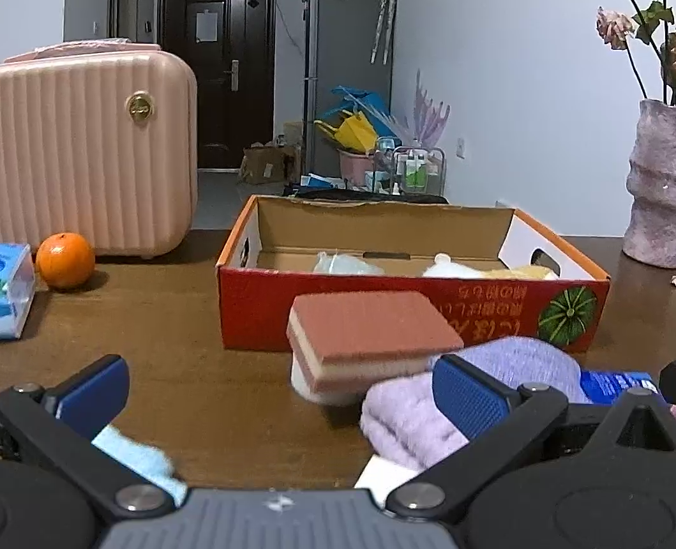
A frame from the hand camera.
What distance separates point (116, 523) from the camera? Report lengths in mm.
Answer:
55 mm.
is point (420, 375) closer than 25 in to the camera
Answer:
Yep.
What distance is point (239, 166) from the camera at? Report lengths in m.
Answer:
4.68 m.
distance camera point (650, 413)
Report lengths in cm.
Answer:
8 cm.
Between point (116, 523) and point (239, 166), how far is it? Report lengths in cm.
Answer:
485 cm.
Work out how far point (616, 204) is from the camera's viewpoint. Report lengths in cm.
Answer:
97 cm.
